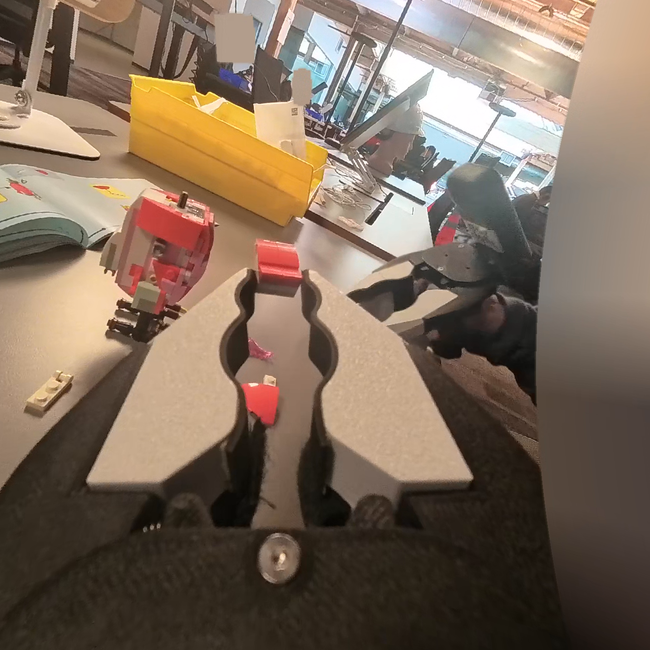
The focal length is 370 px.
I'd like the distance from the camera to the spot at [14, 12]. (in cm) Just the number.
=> 211.4
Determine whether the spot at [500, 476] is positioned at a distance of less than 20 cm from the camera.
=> yep
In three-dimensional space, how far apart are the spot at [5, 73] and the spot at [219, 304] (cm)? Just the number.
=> 364.0
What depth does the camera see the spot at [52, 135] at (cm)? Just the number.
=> 41.1
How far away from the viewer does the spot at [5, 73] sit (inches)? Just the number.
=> 90.4
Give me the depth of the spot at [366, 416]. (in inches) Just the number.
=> 3.1
